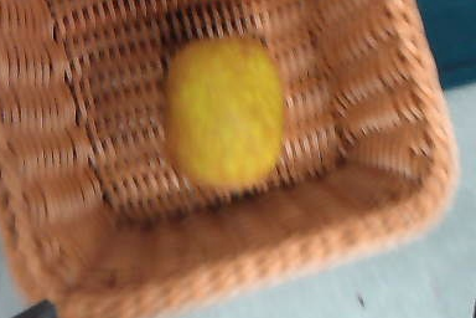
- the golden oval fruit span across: 54 mm
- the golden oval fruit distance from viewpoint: 246 mm
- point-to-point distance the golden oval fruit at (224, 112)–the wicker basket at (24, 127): 86 mm
